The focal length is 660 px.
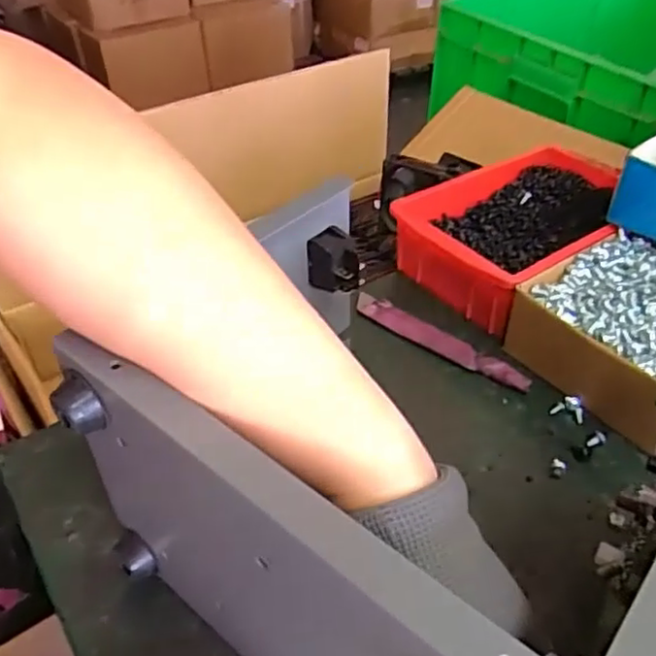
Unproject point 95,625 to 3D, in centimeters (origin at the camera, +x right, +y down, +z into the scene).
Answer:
(-11.4, 14.6, 32.4)

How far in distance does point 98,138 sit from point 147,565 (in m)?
0.209

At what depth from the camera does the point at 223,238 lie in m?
0.236

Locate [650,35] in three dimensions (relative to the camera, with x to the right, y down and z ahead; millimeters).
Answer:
(639, -579, 1305)

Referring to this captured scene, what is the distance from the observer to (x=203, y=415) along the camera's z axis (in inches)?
8.94

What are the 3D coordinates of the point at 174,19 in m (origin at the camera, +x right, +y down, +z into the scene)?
(-0.524, -1.049, 2.245)

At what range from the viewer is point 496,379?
1.470 ft

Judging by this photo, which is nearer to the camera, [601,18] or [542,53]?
[542,53]

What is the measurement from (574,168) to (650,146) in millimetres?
94

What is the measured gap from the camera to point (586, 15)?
49.53 inches

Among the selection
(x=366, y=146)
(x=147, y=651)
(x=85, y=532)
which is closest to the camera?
(x=147, y=651)

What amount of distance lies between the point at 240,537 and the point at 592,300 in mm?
306

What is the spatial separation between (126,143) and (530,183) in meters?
0.431

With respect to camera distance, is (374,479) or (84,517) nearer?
(374,479)

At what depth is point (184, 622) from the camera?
0.323 metres

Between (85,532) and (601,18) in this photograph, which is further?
(601,18)

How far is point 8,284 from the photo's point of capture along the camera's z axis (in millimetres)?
690

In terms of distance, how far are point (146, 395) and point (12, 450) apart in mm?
214

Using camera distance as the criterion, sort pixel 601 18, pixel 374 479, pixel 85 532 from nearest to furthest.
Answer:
pixel 374 479
pixel 85 532
pixel 601 18

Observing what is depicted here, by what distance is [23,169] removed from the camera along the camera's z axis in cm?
20.7

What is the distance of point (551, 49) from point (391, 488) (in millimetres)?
859

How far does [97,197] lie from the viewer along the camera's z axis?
0.217m

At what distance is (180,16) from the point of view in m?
2.252
